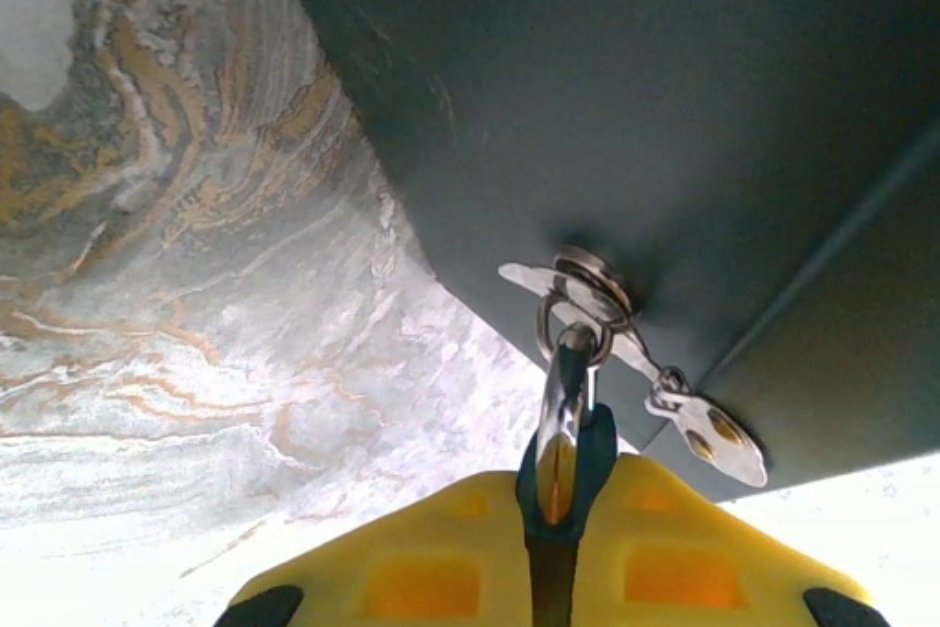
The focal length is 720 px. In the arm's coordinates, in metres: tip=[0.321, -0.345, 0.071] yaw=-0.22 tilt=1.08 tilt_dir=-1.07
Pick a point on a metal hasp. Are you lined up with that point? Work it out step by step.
Metal hasp: at (580, 289)
Going straight down, the gripper lands at: (261, 266)
Gap right in the picture ≈ 0.020 m
Gap up in the picture ≈ 0.020 m, after correcting for the viewing angle (in raw pixels, the point is below the landing spot)
Picture right, in the arm's axes = (cos(yaw), sin(yaw)) = (cos(-0.22), sin(-0.22)) = (0.976, -0.218)
Picture up, in the arm's axes = (-sin(yaw), cos(yaw)) = (0.218, 0.976)
Move = gap right × picture right + gap up × picture up = 0.020 × (0.976, -0.218) + 0.020 × (0.218, 0.976) = (0.024, 0.015) m
Goal = tip + move = (0.321, -0.345) + (0.024, 0.015) = (0.345, -0.330) m
Length of the move = √(0.024² + 0.015²) = 0.028 m
Lined up (within 0.02 m)? 0.028 ≥ 0.02, so no
